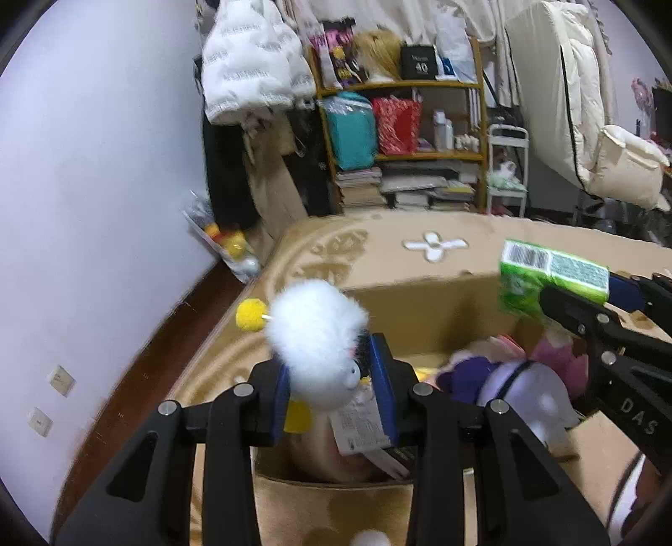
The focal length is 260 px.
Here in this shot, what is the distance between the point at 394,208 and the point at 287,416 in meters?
1.17

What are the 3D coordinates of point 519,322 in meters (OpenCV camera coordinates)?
(0.208, 0.053, 0.231)

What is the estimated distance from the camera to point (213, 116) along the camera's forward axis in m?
0.62

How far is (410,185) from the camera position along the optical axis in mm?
1073

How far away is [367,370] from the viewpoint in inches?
4.25

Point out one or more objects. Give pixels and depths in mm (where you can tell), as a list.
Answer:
- open cardboard box [424, 294]: 206 mm
- fluffy white plush toy [317, 340]: 97 mm
- wall [84, 189]

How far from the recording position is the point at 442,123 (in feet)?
3.01

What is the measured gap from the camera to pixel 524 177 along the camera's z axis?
2.782ft

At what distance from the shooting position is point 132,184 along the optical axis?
2.389ft

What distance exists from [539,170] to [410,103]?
0.84 m

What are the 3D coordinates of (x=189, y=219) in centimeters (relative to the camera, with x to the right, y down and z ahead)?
(-59.6, -22.7, 94.7)

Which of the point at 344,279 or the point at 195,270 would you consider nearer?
the point at 344,279

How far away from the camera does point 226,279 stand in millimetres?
1265

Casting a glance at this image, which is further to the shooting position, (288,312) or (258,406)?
(288,312)

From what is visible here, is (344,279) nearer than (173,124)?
Yes

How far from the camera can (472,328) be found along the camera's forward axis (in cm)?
23.6

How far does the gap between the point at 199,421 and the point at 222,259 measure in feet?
4.28

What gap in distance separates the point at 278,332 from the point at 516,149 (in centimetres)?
143.0
